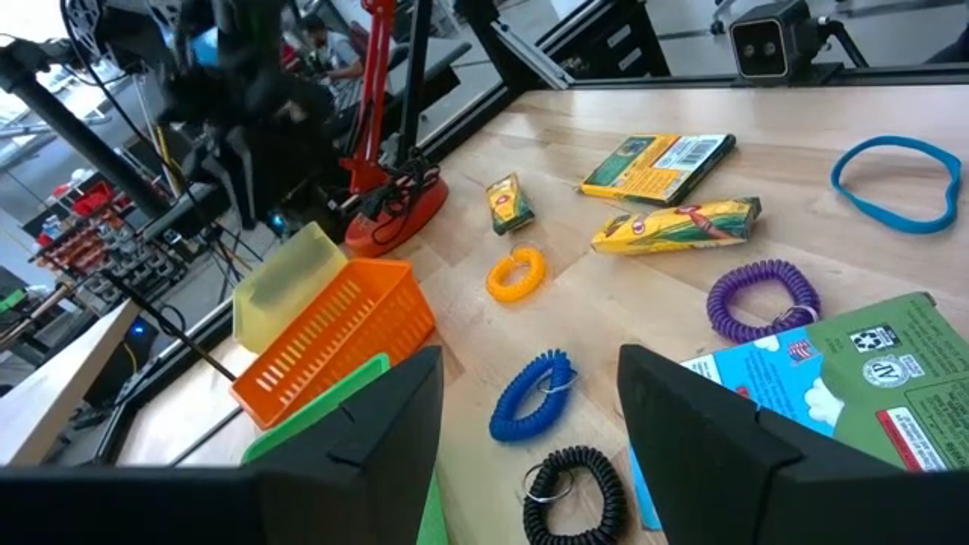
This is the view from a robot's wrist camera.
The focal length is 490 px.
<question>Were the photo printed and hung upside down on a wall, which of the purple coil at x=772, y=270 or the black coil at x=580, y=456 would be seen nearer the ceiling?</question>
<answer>The black coil.</answer>
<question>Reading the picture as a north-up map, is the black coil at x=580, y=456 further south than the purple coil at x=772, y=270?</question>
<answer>Yes.</answer>
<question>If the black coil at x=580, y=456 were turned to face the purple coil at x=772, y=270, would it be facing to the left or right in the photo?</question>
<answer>Right.</answer>
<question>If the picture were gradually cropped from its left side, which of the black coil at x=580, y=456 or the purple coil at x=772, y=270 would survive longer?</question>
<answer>The purple coil.</answer>
